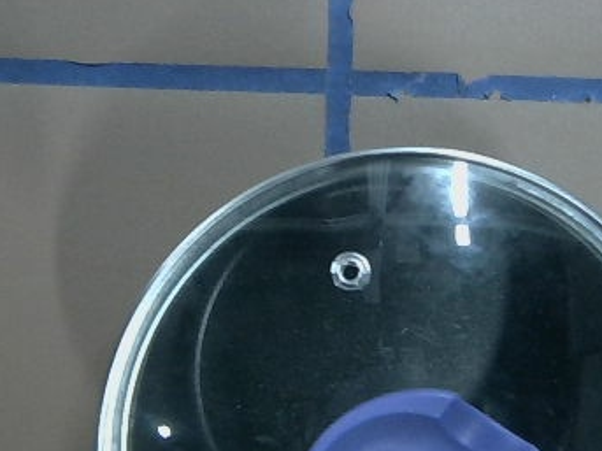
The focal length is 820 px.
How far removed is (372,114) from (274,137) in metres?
0.040

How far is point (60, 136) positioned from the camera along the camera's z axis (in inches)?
12.70

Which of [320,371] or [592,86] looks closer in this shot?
[320,371]

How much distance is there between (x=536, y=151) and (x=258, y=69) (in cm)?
11.4

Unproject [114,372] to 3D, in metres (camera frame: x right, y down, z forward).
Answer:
(-0.053, 0.042, 0.242)

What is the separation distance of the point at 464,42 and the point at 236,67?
90mm

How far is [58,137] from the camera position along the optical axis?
1.059 ft

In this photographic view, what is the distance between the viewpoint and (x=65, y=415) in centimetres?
33.2

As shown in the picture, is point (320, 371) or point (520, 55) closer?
point (320, 371)

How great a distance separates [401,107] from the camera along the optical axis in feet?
1.042

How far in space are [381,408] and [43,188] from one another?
18.8cm

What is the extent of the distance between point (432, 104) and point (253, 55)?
0.073 metres

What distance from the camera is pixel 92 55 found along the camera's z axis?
319 mm

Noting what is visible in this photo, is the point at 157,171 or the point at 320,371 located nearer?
the point at 320,371

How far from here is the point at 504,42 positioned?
1.031 feet

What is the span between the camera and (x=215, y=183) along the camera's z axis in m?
0.322

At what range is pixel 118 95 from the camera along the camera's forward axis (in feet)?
1.051

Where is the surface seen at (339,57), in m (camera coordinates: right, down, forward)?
(0.015, -0.066, 0.317)

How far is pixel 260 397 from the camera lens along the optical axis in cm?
25.7

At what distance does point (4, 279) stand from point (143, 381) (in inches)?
4.37

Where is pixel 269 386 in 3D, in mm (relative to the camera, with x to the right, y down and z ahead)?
(-10, 50, 257)
